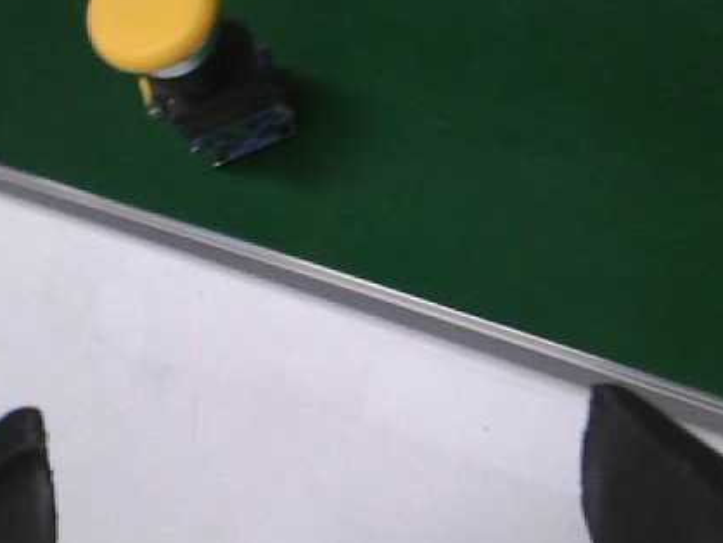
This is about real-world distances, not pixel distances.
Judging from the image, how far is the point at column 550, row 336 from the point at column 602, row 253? Measured point to point, the point at column 550, row 336 and the point at column 602, row 253 are 2.8 centimetres apart.
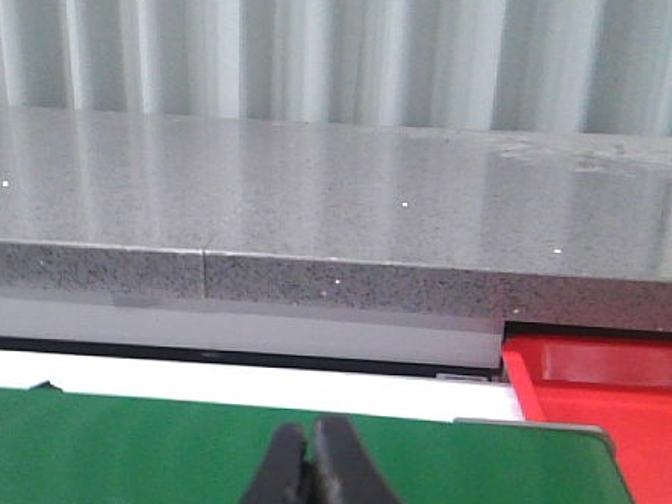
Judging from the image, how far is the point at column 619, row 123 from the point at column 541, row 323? Measured point to point, the point at column 619, row 123 and the point at column 541, row 323 are 57.7 centimetres apart.
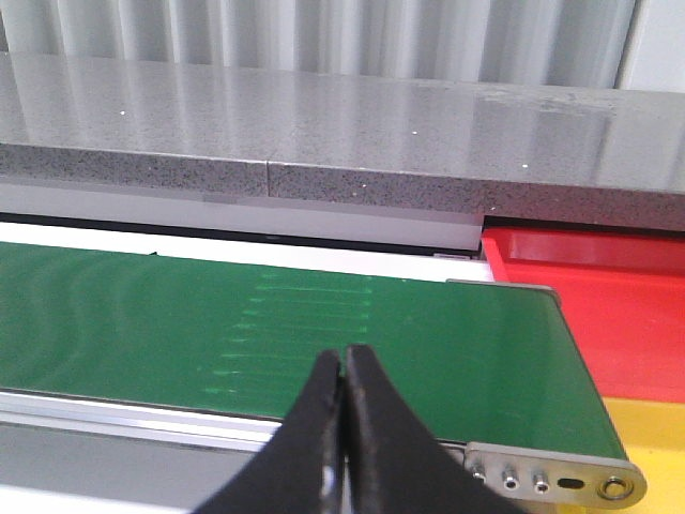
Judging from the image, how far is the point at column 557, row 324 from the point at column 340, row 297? Measured point to point, the point at column 557, row 324 and the point at column 340, row 297 are 13.7 centimetres apart.
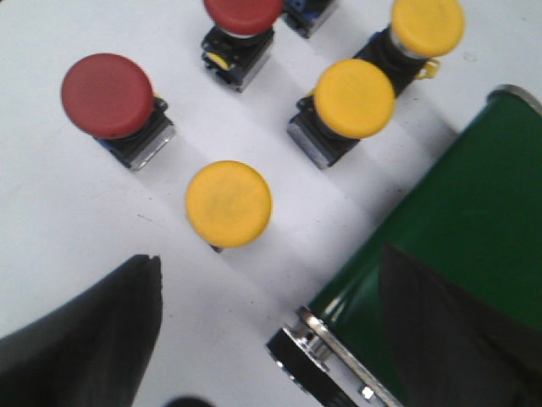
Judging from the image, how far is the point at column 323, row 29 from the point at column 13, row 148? Measured point to point, the point at column 323, row 29 and the point at column 13, row 148 are 20.6 centimetres apart.
